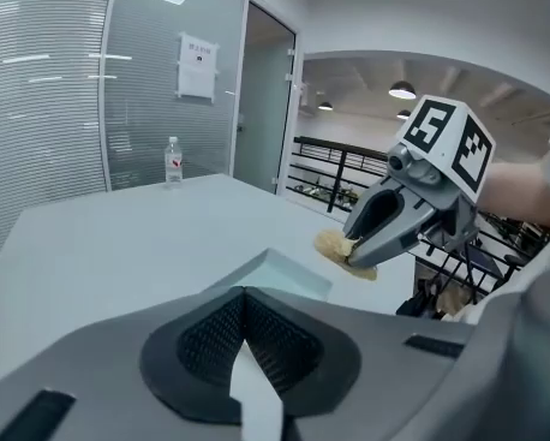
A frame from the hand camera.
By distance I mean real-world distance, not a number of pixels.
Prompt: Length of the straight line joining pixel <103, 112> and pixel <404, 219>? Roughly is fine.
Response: 130 centimeters

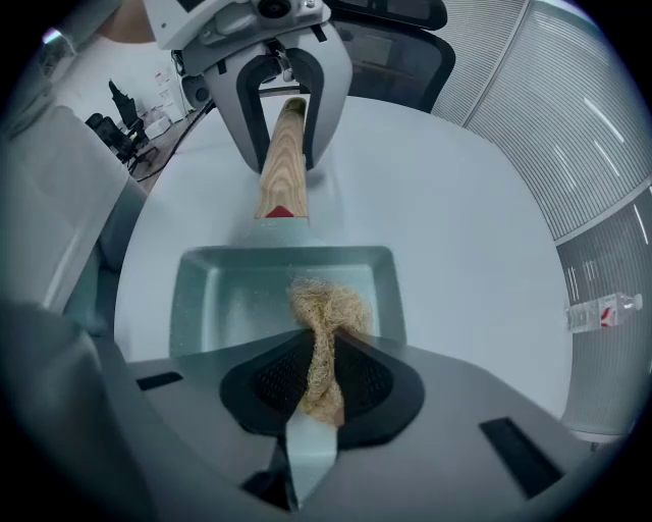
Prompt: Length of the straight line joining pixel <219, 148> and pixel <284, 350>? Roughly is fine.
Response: 29 centimeters

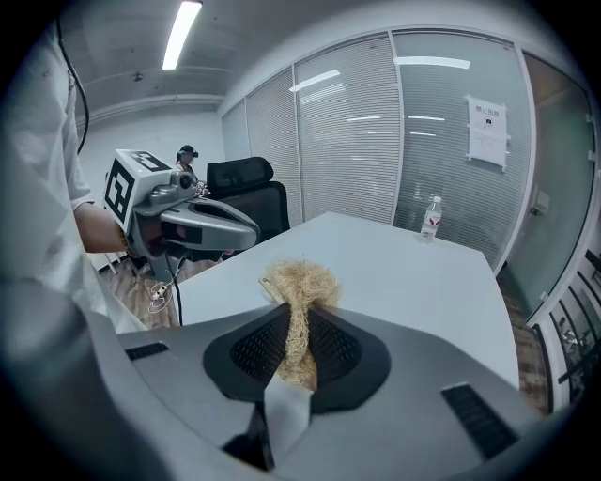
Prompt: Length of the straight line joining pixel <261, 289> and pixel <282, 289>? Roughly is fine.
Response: 31 centimeters

